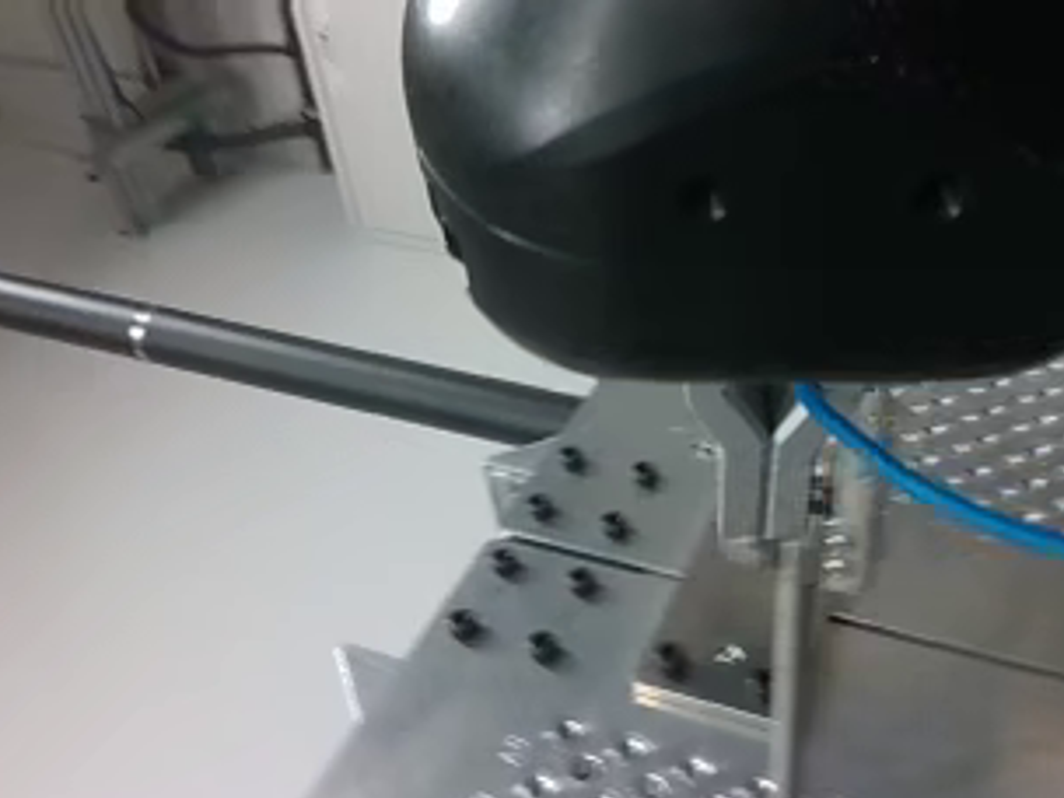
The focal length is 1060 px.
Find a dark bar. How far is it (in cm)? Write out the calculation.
Position in the image: (505, 411)
Opposite edges: (242, 384), (254, 330)
Span in pixels = √((254 - 242)² + (384 - 330)²) = 55 px
True span ≈ 2.8 cm
Distance from the camera = focal length · true span / span in pixels = 1060 · 2.8 / 55 = 54.0 cm
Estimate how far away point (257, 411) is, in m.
1.563
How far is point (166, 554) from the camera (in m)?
1.351
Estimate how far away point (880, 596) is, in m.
0.360
